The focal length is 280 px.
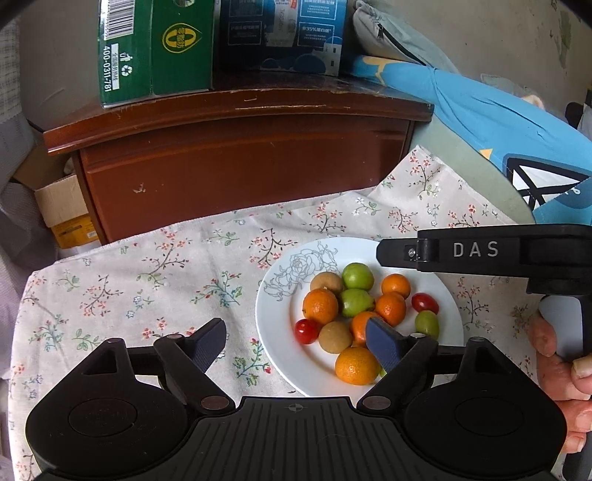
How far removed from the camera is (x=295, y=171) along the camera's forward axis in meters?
0.343

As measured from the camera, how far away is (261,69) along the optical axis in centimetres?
43.3

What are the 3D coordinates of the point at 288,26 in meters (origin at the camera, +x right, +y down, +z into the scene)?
(-0.015, -0.414, 0.373)

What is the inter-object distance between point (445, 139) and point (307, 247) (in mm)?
258

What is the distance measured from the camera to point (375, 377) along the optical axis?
0.628 feet

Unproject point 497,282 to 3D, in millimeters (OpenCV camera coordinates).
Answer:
(259, 35, 288)

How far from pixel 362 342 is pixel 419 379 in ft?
0.494

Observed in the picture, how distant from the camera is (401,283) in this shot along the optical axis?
25.4 cm

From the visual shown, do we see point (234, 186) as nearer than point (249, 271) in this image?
No

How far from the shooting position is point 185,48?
0.600ft

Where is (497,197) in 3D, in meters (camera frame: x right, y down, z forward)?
(0.252, -0.073, 0.275)

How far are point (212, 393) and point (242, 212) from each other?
0.294 m

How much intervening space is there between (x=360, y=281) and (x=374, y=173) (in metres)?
0.212

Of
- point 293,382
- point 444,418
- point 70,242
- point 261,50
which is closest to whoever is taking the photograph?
point 444,418

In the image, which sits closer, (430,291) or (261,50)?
(430,291)

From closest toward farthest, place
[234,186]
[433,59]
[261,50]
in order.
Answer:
1. [234,186]
2. [433,59]
3. [261,50]

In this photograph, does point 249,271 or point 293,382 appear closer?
point 293,382

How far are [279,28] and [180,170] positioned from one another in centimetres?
34.8

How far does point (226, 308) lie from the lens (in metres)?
0.253

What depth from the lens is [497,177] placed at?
267 mm

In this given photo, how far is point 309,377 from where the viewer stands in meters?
0.198

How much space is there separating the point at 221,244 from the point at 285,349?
147 millimetres

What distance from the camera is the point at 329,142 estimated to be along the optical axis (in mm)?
329
